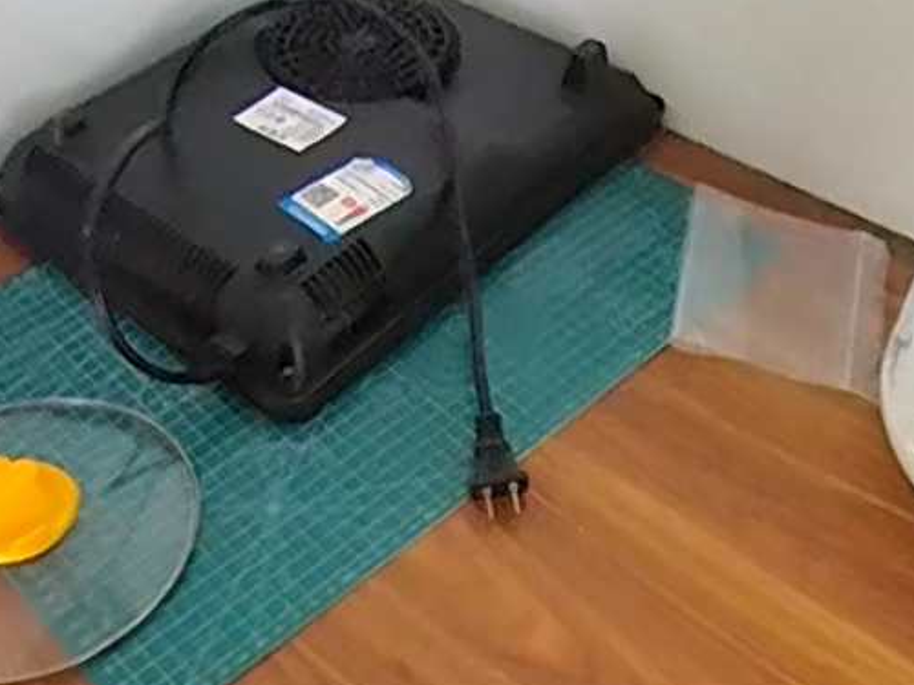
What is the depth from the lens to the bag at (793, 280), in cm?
63.2
